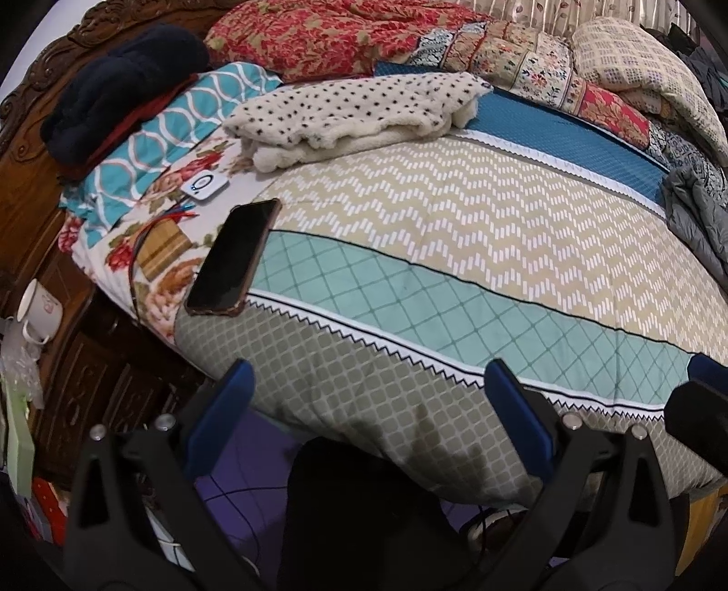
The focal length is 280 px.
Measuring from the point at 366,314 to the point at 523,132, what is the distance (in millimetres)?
493

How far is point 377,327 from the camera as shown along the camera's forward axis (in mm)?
227

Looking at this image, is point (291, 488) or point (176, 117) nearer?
point (291, 488)

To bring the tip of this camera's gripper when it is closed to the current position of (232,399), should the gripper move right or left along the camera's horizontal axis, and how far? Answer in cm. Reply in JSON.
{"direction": "left", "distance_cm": 4.8}

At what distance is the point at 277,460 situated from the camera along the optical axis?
72.7 centimetres

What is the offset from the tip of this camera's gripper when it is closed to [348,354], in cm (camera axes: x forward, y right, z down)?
(8.3, -1.4, 1.6)

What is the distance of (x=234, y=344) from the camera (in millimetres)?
228

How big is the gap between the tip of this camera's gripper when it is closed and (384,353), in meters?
0.09

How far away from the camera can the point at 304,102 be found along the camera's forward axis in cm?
36.9

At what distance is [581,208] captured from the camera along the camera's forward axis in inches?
12.23

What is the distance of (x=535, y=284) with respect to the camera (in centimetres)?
24.8

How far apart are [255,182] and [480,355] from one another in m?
0.37

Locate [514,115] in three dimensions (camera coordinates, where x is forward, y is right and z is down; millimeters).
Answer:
(466, 323, -381)

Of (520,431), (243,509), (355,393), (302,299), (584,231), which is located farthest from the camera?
(243,509)

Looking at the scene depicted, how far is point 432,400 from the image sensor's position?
0.20 meters

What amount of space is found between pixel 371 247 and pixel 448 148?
0.771ft

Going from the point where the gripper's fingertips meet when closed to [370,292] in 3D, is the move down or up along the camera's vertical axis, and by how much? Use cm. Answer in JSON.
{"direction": "up", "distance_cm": 3.1}

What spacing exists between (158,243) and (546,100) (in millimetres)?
854

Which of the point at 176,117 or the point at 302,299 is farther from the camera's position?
the point at 176,117

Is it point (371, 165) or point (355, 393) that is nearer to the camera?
point (355, 393)

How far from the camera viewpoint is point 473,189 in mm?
323

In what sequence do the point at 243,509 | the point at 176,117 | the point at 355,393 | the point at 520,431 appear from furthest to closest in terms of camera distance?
the point at 243,509 → the point at 176,117 → the point at 355,393 → the point at 520,431

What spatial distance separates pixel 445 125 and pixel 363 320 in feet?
1.17

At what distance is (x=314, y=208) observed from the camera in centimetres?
31.2

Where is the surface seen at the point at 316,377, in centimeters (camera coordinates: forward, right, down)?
(20.7, -3.9, 6.8)

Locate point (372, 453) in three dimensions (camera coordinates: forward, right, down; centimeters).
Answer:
(19.6, 0.4, 13.1)

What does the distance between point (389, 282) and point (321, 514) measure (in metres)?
0.22
